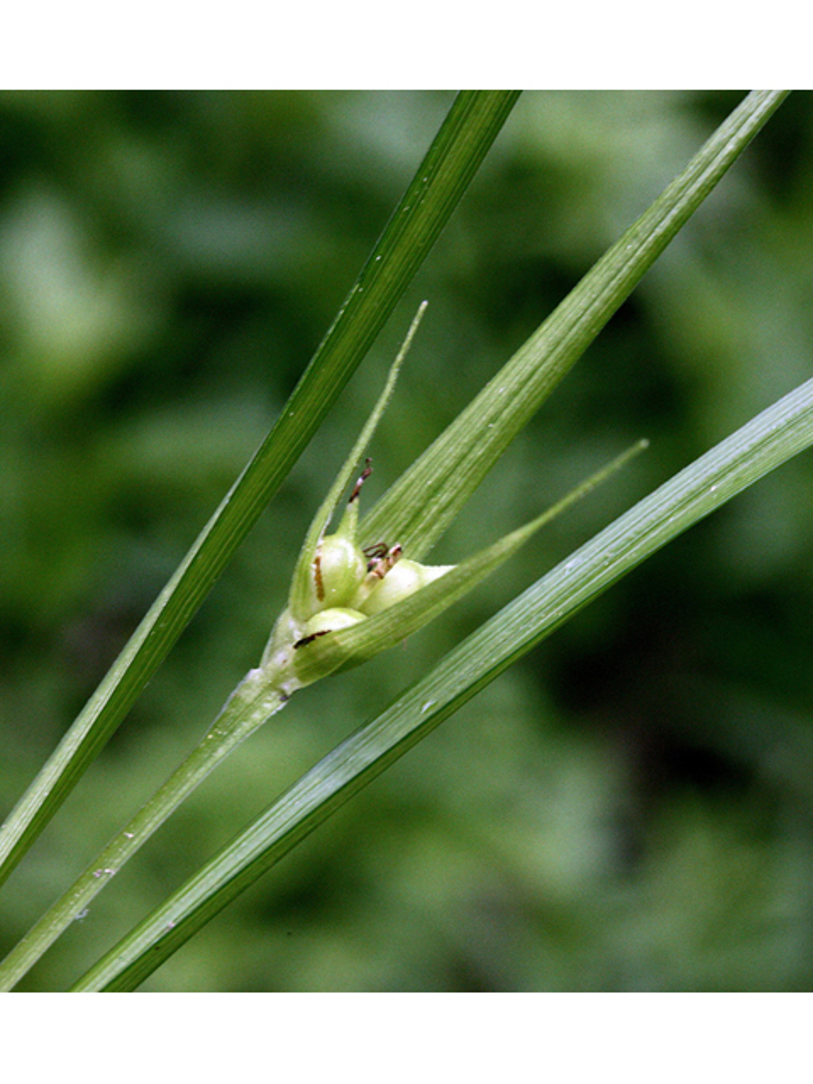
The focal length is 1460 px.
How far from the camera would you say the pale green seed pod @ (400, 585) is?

About 2.6 in

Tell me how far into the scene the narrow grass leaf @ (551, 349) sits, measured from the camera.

About 2.5 in

